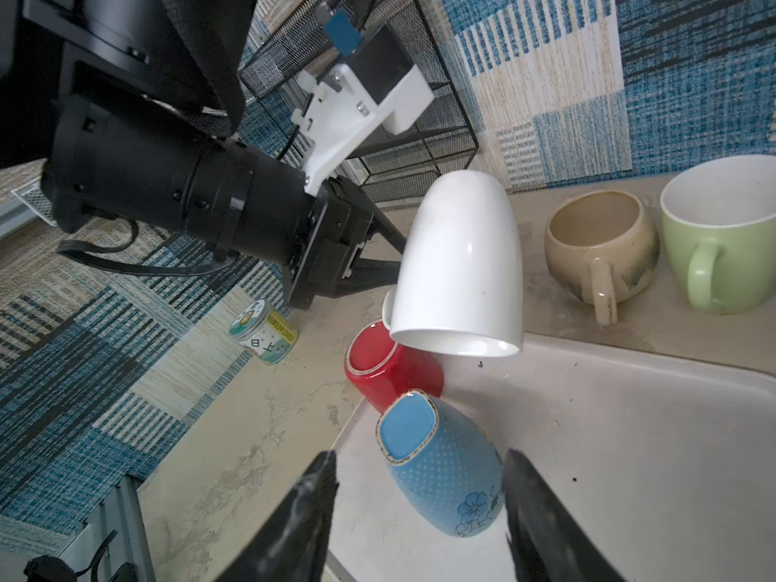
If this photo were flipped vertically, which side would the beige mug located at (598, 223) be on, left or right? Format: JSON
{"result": "right"}
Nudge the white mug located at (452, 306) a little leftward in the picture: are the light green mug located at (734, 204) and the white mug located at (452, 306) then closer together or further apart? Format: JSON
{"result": "further apart"}
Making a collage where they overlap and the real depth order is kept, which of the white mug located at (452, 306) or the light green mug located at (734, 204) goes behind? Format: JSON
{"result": "the light green mug"}
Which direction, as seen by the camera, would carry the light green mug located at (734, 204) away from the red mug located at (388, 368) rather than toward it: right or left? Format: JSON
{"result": "right"}
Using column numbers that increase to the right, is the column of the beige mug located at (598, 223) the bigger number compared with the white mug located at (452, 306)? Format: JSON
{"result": "yes"}
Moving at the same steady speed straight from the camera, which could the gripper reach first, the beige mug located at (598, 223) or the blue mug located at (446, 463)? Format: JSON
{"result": "the blue mug"}
